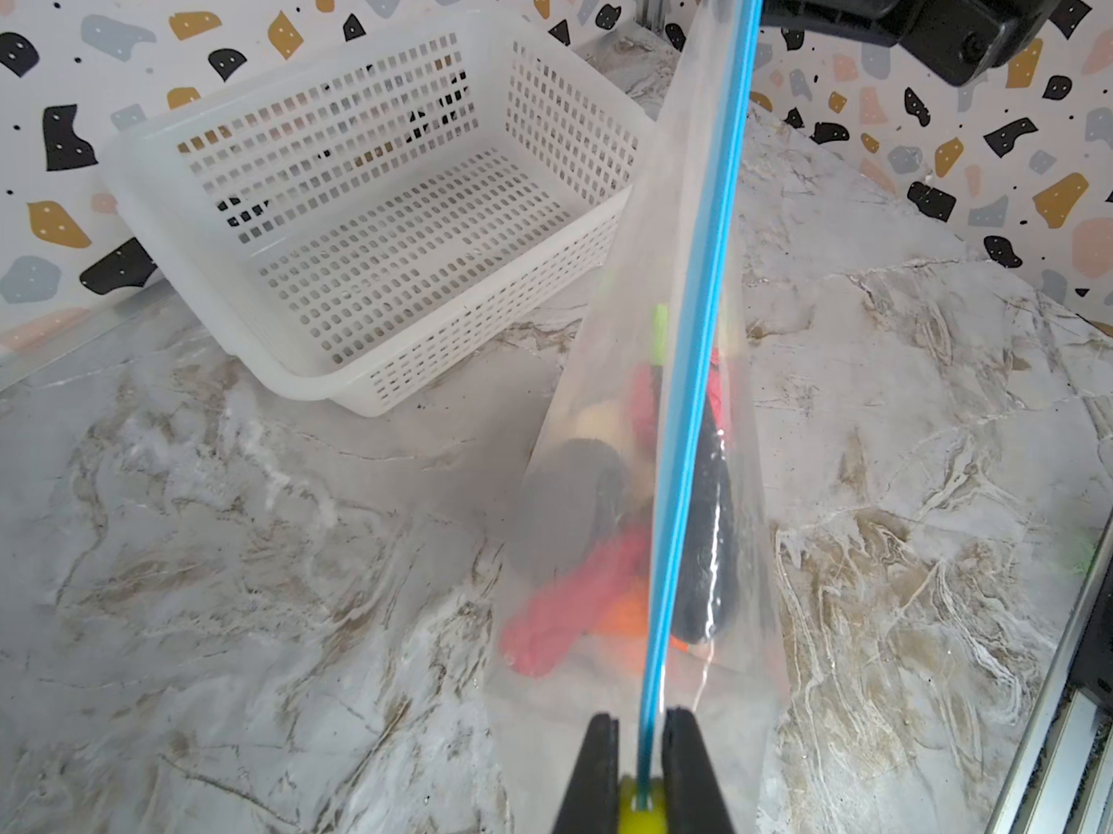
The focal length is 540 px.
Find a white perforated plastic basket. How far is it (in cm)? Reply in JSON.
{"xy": [375, 210], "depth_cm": 51.0}
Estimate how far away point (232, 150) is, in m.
0.424
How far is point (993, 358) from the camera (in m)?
0.527
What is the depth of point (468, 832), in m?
0.320
